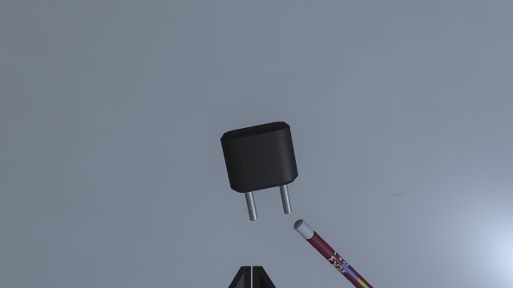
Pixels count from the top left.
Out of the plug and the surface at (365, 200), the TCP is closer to the plug.
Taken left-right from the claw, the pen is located 0.046 m to the right.
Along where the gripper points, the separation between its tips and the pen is 0.053 m.
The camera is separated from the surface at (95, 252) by 0.193 m.
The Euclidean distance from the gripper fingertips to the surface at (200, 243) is 0.066 m.
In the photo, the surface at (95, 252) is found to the left of the gripper.
